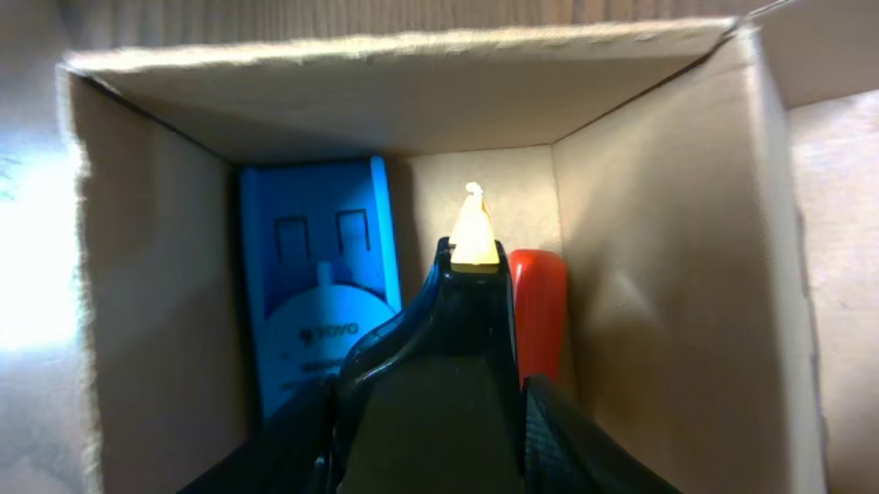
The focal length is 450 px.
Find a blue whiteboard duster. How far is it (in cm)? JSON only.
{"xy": [316, 206], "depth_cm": 16.5}
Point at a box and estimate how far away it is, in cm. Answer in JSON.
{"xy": [609, 122], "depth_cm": 14.8}
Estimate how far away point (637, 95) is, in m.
0.128
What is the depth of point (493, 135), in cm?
16.2
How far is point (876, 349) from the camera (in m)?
0.182
